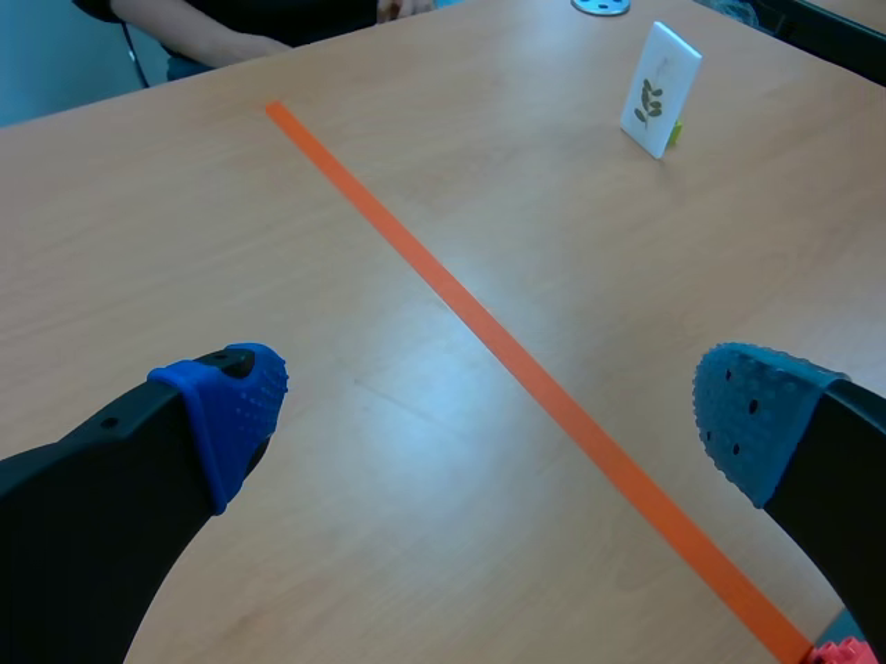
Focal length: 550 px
Question: From end to end, how long is the card located at (661,93)?
Answer: 9 cm

